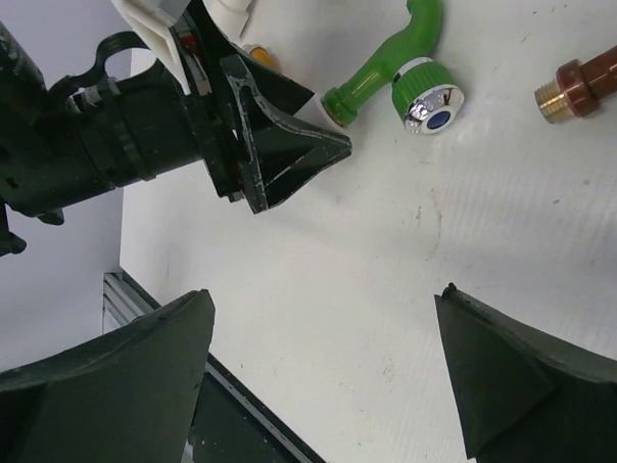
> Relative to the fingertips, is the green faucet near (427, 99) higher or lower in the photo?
higher
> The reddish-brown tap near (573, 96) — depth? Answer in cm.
18.4 cm
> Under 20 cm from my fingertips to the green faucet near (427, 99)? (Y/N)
Y
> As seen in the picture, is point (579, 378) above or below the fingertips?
below
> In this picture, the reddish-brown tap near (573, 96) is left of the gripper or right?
right
